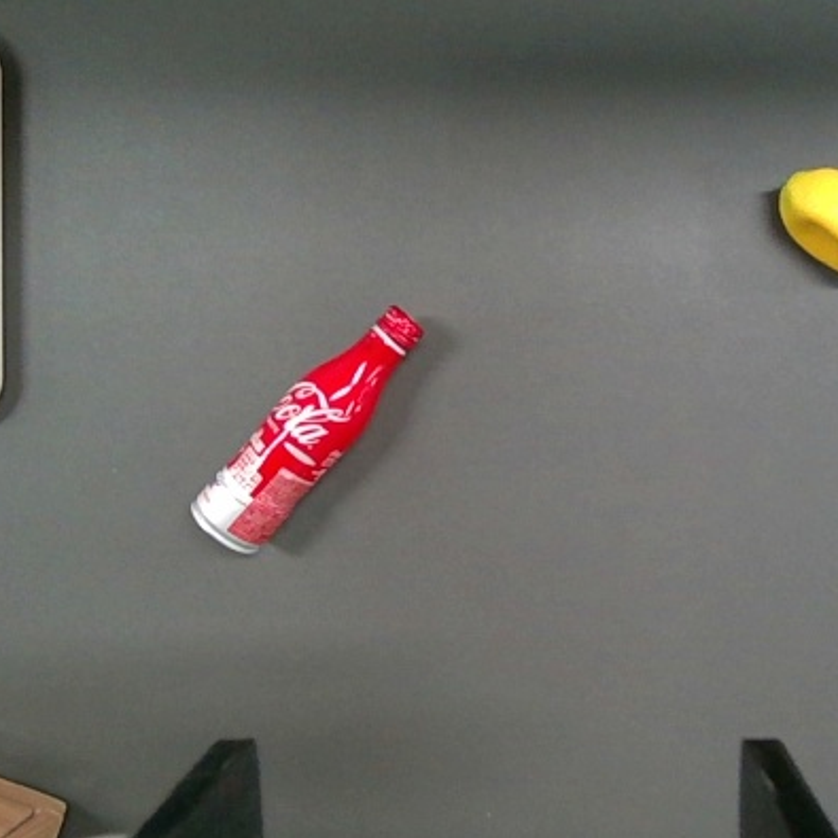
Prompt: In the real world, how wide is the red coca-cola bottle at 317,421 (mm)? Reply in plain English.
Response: The real-world width of the red coca-cola bottle at 317,421 is close to 50 mm.

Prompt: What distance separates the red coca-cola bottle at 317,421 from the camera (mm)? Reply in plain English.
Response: The red coca-cola bottle at 317,421 lies at roughly 510 mm from the camera.

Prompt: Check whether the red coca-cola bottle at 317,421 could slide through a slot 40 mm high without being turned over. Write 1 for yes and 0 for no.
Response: 0

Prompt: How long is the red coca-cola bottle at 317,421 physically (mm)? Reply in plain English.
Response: The longest side of the red coca-cola bottle at 317,421 is approximately 187 mm.

